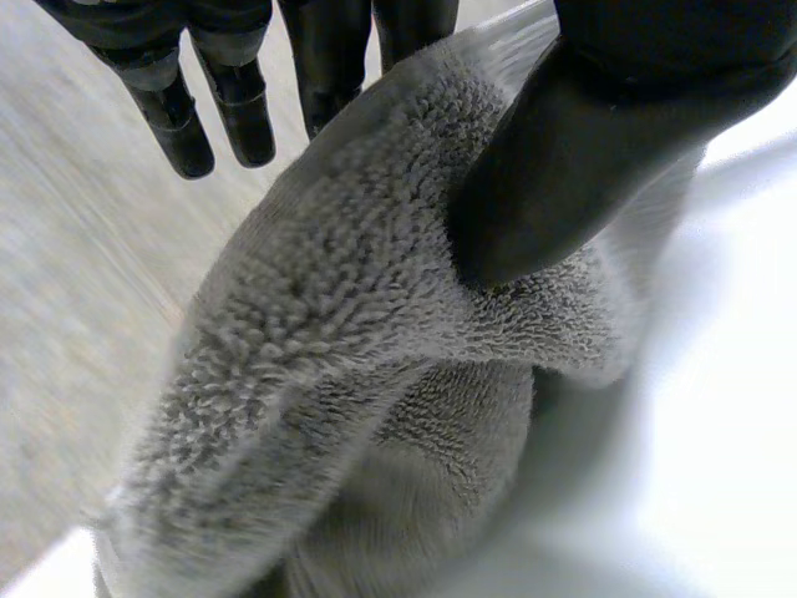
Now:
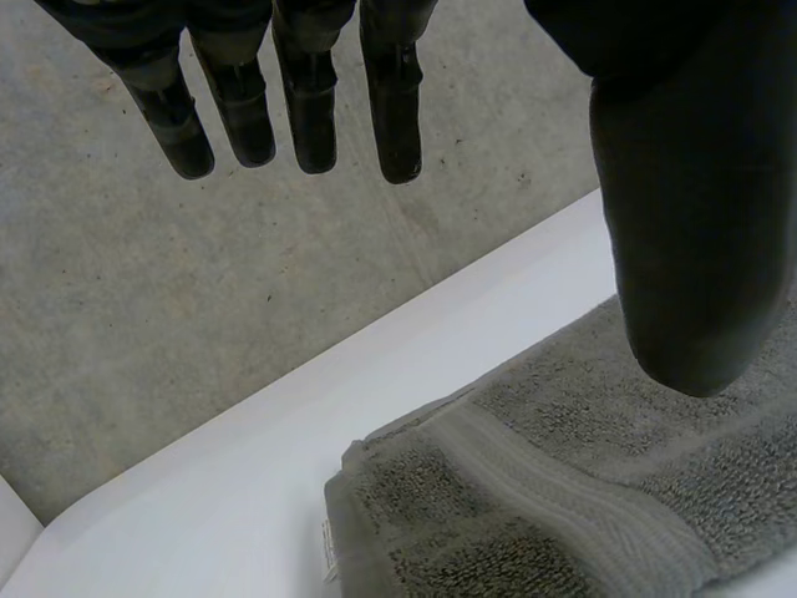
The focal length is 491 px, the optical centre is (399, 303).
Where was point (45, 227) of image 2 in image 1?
out of view
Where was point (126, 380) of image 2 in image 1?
out of view
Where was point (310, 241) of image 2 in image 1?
[72, 370]
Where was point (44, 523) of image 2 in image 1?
out of view
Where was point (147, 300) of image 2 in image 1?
out of view
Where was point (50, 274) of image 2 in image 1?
out of view
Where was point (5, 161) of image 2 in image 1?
out of view
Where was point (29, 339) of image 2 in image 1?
out of view
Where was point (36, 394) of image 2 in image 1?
out of view
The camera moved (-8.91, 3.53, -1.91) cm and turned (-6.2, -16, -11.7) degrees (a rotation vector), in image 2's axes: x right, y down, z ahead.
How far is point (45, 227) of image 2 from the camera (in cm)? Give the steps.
Match in image 1: out of view, so can't triangulate
Depth ≈ 55.5 cm
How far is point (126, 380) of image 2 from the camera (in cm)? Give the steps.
Match in image 1: out of view, so can't triangulate
Depth ≈ 59.6 cm
